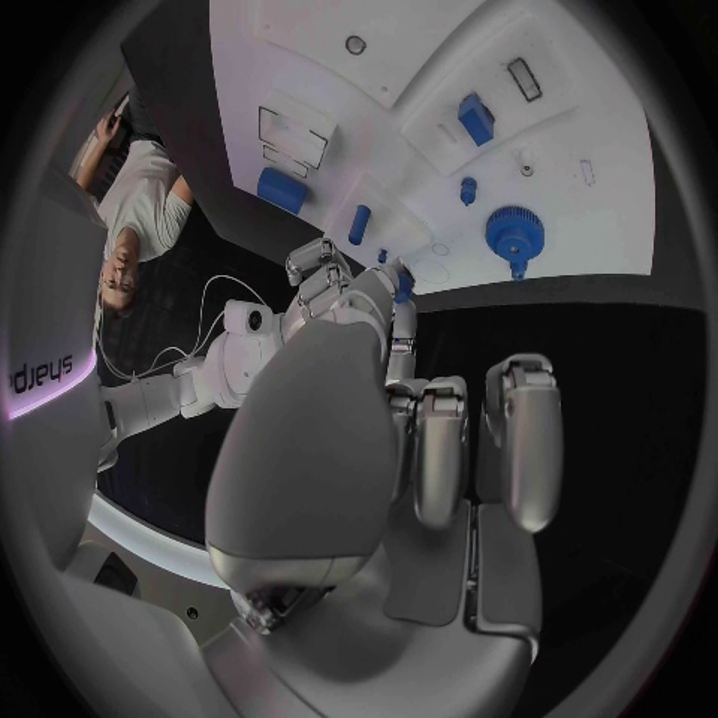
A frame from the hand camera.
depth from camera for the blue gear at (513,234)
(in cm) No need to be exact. 14 centimetres.
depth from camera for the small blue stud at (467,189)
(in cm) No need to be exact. 13 centimetres.
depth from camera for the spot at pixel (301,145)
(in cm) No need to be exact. 14 centimetres.
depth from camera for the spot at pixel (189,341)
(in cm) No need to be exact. 93 centimetres.
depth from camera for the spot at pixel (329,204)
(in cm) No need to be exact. 23 centimetres.
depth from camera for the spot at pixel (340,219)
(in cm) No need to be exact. 24 centimetres.
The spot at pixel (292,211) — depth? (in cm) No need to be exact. 22 centimetres.
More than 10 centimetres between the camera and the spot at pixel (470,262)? Yes.
